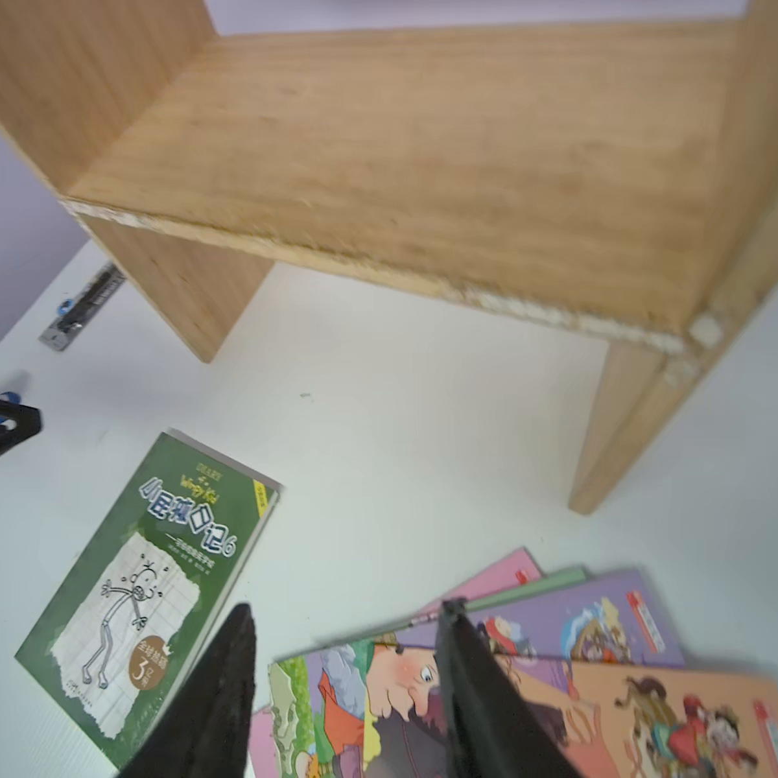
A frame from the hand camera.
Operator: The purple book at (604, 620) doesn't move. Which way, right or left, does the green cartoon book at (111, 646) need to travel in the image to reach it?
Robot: Right.
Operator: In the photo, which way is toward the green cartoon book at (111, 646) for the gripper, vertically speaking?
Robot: Down.
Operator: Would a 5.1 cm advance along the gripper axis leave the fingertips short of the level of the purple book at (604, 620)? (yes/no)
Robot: Yes.
